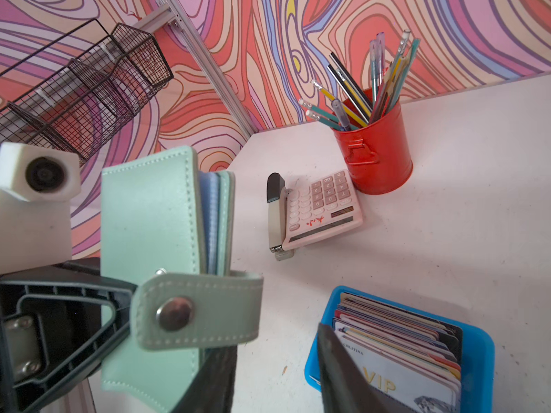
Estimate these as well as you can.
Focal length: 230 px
Prompt: Swiping the pale pink calculator toward the gripper: right or left, from the camera's view?
Response: Left

Prompt: Would a small move of the gripper to the camera's left take it farther from the pale pink calculator?
Response: Yes

